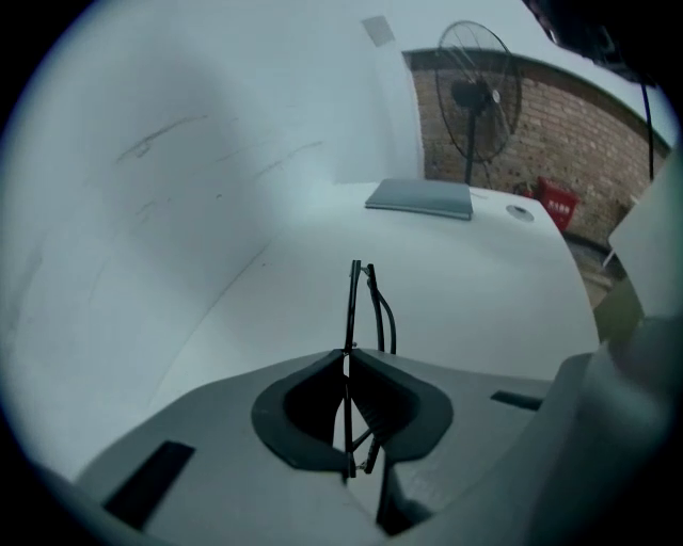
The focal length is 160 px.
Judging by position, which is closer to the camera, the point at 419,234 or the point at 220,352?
the point at 220,352

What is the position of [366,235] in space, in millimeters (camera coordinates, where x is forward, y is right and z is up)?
(281, 42, 63)

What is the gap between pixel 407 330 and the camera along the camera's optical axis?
0.161m

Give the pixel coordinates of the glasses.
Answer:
(352, 304)

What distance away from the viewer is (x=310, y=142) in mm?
380

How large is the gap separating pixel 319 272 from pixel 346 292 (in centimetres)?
6.0

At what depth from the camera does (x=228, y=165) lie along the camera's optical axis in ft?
0.755

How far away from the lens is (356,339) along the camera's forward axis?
0.553 feet

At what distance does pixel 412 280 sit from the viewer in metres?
0.199

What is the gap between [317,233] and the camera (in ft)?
1.053

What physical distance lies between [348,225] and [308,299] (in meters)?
0.170

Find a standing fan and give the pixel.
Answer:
[476, 96]

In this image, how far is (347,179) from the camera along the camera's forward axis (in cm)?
57.1

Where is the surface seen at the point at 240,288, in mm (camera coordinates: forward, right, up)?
(265, -187, -33)

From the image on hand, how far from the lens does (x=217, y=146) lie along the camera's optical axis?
20.0cm

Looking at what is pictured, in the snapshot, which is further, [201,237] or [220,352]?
[201,237]

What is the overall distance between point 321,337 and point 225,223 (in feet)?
0.872

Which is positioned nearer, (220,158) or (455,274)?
(455,274)

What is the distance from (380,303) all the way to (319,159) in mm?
458
